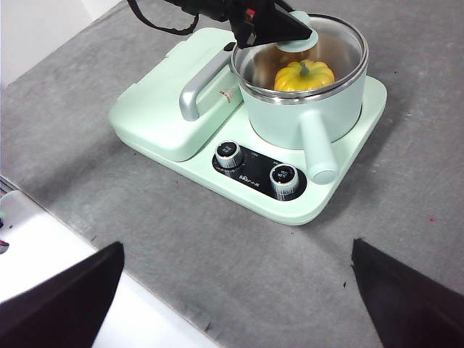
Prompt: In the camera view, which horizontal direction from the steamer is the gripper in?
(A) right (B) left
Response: (B) left

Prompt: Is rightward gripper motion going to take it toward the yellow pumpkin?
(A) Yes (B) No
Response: (A) Yes

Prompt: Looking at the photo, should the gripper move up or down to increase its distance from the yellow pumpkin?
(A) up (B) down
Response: (B) down

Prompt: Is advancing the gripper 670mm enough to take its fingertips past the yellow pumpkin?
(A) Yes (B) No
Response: (A) Yes

